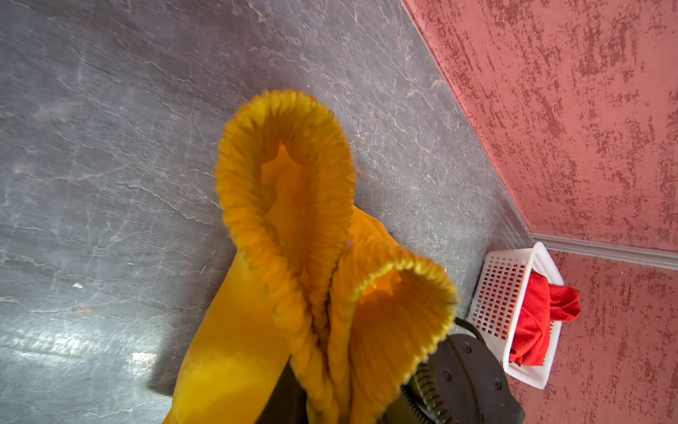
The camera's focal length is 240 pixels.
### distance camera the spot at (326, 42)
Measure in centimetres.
It's 30 cm away.

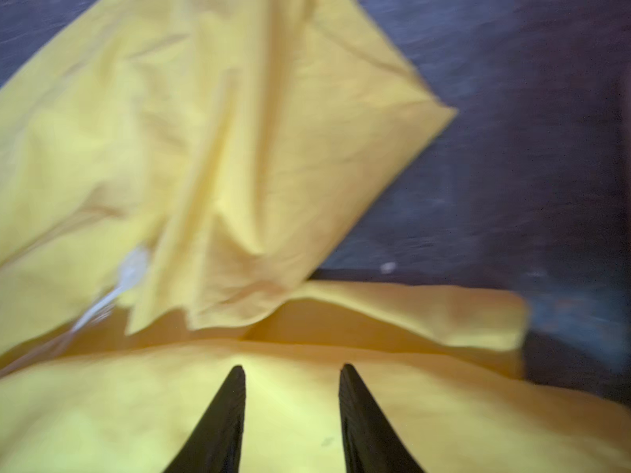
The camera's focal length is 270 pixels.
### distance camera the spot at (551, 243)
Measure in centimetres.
It's 17 cm away.

